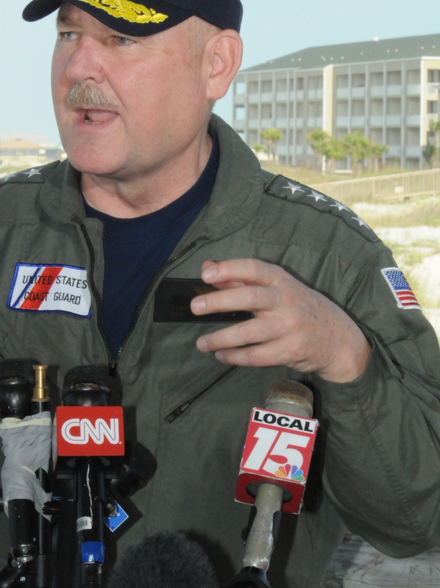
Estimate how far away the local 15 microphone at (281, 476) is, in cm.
180.4
